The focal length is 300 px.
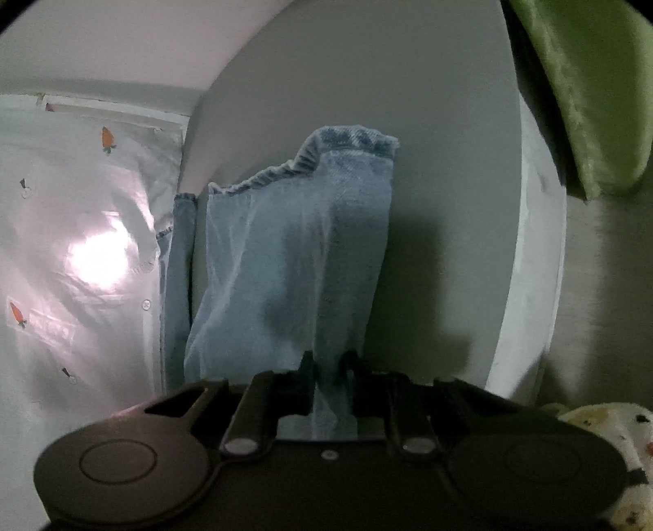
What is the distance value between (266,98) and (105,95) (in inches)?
20.15

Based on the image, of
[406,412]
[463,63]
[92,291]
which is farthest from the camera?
[92,291]

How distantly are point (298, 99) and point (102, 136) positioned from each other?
0.564 m

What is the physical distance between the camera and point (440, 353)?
0.133 meters

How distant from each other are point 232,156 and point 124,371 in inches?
23.73

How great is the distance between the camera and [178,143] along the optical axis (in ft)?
1.960

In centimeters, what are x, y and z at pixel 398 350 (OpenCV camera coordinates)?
(3.4, 3.4, 15.1)

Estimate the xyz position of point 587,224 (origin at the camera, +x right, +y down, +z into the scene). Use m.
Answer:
(0.480, -0.115, 0.407)

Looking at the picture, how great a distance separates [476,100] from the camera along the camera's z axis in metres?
0.112

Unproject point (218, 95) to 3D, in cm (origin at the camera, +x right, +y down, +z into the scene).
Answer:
(-19.6, -32.9, 42.2)

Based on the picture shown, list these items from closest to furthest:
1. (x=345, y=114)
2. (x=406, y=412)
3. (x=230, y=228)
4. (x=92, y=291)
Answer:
(x=406, y=412)
(x=345, y=114)
(x=230, y=228)
(x=92, y=291)

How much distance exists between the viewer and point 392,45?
5.78 inches

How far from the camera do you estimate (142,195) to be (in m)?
0.562

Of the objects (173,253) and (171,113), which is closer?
(173,253)

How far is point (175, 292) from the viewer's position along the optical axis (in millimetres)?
388

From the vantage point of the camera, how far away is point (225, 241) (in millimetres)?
279

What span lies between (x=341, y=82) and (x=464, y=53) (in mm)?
96

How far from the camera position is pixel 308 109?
0.209 metres

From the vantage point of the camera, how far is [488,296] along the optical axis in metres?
0.116

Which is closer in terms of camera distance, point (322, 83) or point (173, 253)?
point (322, 83)

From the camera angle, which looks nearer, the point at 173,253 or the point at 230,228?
the point at 230,228

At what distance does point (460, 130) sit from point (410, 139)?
0.030 meters

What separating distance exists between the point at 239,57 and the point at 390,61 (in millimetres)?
364
